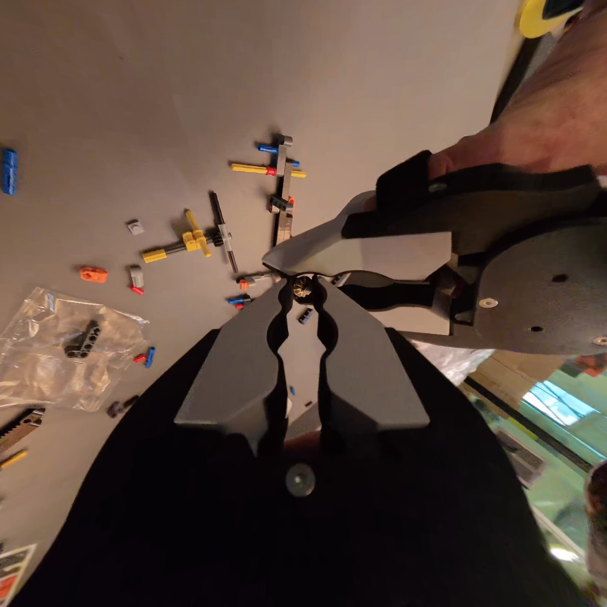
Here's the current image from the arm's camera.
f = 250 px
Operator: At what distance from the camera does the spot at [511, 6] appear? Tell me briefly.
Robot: Somewhere near 27.8 cm.
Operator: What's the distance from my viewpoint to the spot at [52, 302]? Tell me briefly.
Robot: Approximately 18.7 cm.
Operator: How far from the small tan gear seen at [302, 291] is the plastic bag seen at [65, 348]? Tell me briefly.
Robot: Looks like 20.3 cm.
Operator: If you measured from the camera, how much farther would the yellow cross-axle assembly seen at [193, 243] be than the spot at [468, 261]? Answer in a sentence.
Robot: It's 10.9 cm deeper.
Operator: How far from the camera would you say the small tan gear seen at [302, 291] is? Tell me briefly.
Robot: About 15.3 cm.
